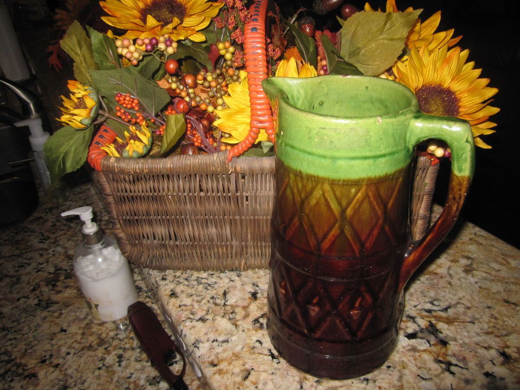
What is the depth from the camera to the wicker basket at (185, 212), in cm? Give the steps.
Edge pixels: (96, 179), (274, 179)
Physical size across the line of sight ≈ 25.0 cm
Size in pixels = 274 - 96 = 178 px
Focal length ≈ 370 px
Depth = focal length × physical size / size in pixels = 370 × 25.0 / 178 = 52.0 cm
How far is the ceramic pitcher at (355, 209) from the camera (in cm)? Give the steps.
Edge pixels: (365, 75), (365, 375)
Physical size across the line of sight ≈ 27.0 cm
Size in pixels = 375 - 75 = 300 px
Depth = focal length × physical size / size in pixels = 370 × 27.0 / 300 = 33.3 cm
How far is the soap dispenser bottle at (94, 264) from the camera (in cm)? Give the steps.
Edge pixels: (81, 207), (119, 319)
Physical size across the line of sight ≈ 17.5 cm
Size in pixels = √((119 - 81)² + (319 - 207)²) = 118 px
Depth = focal length × physical size / size in pixels = 370 × 17.5 / 118 = 54.9 cm
